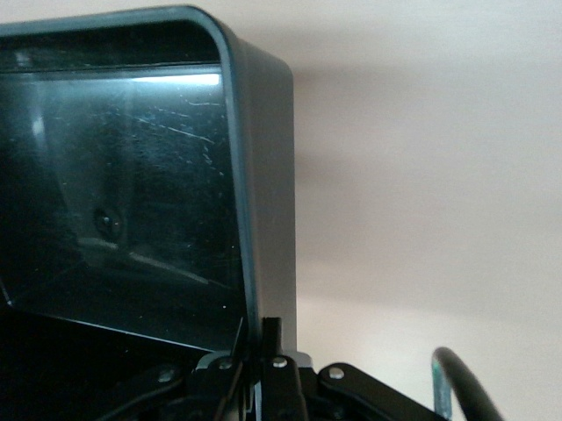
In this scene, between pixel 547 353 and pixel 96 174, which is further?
pixel 547 353

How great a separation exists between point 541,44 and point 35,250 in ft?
1.442

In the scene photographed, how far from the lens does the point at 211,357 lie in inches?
4.86

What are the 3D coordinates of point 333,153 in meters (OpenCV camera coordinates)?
(0.050, -0.059, 0.343)

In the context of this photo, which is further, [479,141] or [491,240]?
[491,240]

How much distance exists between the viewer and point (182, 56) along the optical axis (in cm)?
18.1

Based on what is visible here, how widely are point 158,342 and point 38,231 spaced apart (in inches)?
5.30

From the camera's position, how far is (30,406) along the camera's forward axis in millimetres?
219

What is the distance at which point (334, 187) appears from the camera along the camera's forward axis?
360 millimetres

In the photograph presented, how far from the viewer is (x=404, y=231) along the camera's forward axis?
1.206ft

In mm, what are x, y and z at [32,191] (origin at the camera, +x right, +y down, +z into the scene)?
(-198, -16, 265)

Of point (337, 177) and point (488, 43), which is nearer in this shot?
point (488, 43)

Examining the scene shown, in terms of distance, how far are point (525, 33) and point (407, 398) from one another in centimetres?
29.3

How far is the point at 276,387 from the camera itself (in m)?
0.099

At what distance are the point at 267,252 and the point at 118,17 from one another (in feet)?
0.323

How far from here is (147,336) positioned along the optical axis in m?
0.281

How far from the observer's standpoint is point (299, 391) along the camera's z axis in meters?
0.096

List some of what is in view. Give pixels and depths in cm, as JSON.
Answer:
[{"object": "box wall", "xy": [263, 174], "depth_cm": 13.6}]
